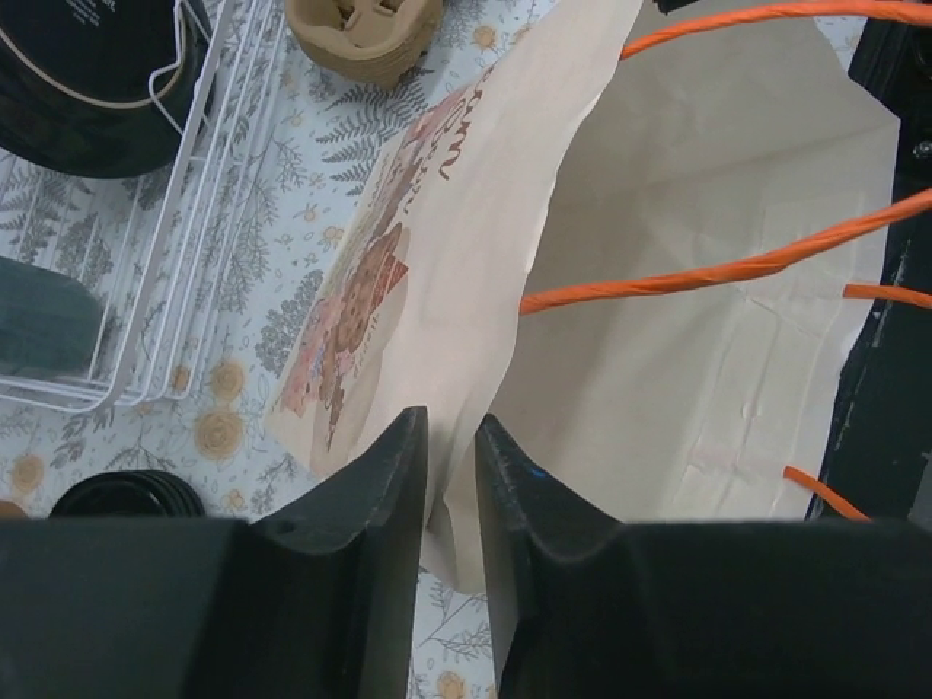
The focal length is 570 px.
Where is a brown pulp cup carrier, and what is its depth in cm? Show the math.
Position in the image: (354, 50)
Endpoints: (300, 44), (427, 44)
Apparent size = 427 - 300 = 127 px
Actual size ≈ 9.4 cm
Depth = focal length · actual size / apparent size = 570 · 9.4 / 127 = 42.2 cm
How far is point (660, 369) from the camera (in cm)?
29.6
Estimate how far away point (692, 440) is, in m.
0.283
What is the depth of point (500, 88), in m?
0.196
